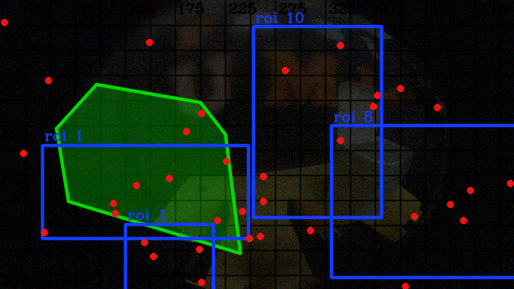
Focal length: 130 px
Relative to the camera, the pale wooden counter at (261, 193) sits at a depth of five hundred forty-nine millimetres.
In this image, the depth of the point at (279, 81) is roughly four hundred forty-six millimetres.
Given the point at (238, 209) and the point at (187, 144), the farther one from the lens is the point at (187, 144).
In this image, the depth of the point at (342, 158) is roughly two hundred ninety-six millimetres.
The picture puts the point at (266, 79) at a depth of four hundred forty-two millimetres.
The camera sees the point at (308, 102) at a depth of five hundred four millimetres.
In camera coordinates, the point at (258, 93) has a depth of four hundred seventy millimetres.
